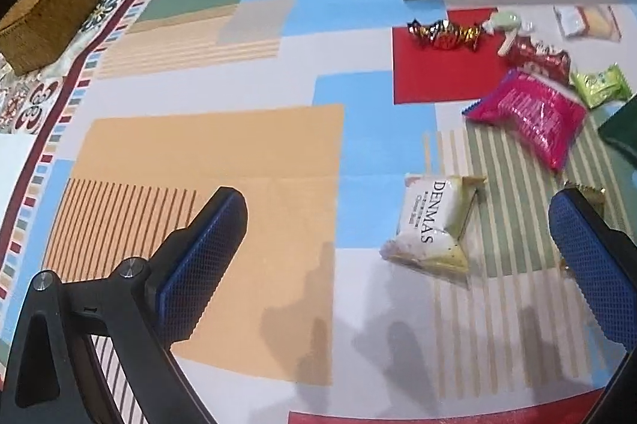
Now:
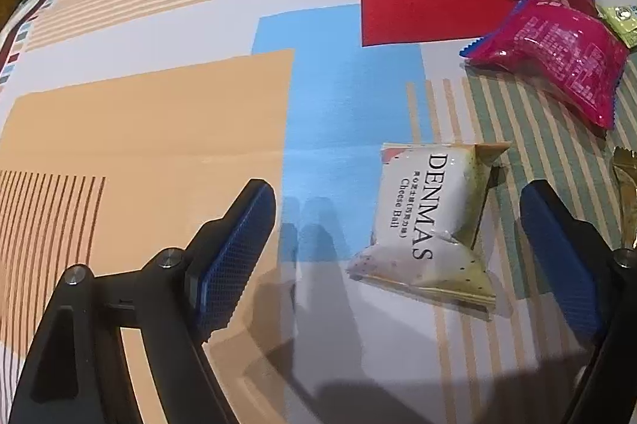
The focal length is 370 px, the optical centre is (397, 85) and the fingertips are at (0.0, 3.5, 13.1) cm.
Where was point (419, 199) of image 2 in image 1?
[426, 207]
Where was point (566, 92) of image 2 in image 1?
[531, 143]
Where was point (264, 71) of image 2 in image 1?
[322, 119]
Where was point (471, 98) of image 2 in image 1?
[468, 145]
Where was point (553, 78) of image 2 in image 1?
[523, 133]
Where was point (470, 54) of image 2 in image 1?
[469, 113]
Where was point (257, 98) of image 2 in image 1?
[318, 138]
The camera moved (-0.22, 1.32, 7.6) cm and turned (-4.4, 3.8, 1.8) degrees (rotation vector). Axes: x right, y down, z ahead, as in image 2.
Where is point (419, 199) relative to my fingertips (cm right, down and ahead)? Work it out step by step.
Same point in image 1: (426, 207)
Lens distortion: too large to triangulate
Estimated depth: about 10.6 cm
Right of the camera = (x - centre x) * depth / focal length = (419 - 397) * 10.6 / 370 = 0.6 cm
Down from the camera = (y - centre y) * depth / focal length = (199 - 85) * 10.6 / 370 = 3.3 cm
From the fingertips = (right, down, depth) - fingertips = (0.6, 3.3, 10.6) - (0.0, 3.5, 13.1) = (0.6, -0.2, -2.5) cm
Between the fingers? yes
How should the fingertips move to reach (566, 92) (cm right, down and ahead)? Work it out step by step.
Same point in image 1: (531, 143)
Lens distortion: noticeable, but triangulation still works here
With the camera's turn undone = (531, 143) rotated by (4.4, -3.8, -1.8) degrees = (504, 110)
Shift in x = 504 - 566 = -62 px
Pixels from centre = 504 - 397 = 107 px
Depth = (focal length * move right - pixels from centre * move ahead) / shift = (370 * (-0.22) - 107 * 7.6) / (-62) = (-81.4 - 813.2) / (-62) = -894.6 / (-62) = 14.4 cm
Right of the camera: about 7.1 cm
Down from the camera: about 0.3 cm
From the fingertips = (right, down, depth) - fingertips = (7.1, 0.3, 14.4) - (0.0, 3.5, 13.1) = (7.1, -3.2, 1.3) cm
Between the fingers? no
